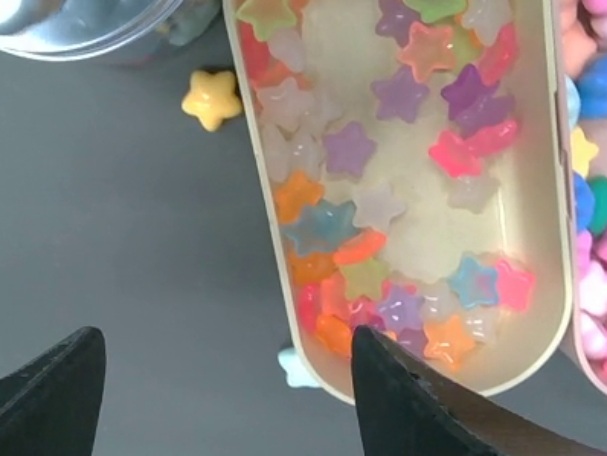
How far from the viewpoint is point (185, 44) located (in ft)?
0.760

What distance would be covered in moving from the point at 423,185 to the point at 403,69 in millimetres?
46

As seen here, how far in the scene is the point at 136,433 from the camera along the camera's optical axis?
0.906 ft

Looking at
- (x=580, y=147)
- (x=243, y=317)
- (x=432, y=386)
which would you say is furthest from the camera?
(x=243, y=317)

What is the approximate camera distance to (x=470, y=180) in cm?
24.7

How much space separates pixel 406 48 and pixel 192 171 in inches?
3.81

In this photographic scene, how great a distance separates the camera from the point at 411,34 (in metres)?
0.229

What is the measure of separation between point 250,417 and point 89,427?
0.159 m

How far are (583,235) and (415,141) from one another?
7.4cm

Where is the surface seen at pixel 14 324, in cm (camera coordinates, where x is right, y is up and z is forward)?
(-13.3, -4.4, 26.0)

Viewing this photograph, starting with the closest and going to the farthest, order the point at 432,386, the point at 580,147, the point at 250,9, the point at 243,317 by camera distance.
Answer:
the point at 432,386, the point at 250,9, the point at 580,147, the point at 243,317

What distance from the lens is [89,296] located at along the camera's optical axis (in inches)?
10.21

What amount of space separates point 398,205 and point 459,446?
17.3cm

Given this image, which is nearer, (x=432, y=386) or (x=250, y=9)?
(x=432, y=386)

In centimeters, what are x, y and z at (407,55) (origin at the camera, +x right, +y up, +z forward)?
(3.9, 6.4, 23.2)

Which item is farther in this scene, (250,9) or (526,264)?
(526,264)

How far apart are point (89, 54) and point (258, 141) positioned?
0.076 metres

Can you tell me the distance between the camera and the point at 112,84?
239 mm

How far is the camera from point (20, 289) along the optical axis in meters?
0.257

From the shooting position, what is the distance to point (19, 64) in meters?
0.235

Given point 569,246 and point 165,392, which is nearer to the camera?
point 569,246

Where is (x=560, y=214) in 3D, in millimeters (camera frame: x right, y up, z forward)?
(91, 5, 223)

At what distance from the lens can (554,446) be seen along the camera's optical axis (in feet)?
0.267
